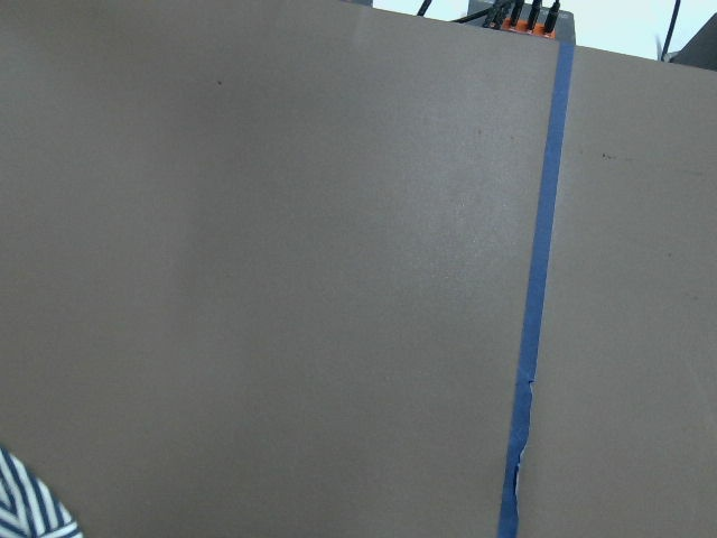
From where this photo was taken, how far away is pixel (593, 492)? Roughly 10.7 inches from the viewpoint.
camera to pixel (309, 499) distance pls 10.5 inches, roughly.
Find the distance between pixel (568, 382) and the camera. Estimated at 11.3 inches.
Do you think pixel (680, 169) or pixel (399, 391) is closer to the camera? Pixel (399, 391).
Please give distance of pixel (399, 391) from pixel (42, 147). About 10.2 inches, straight-line.
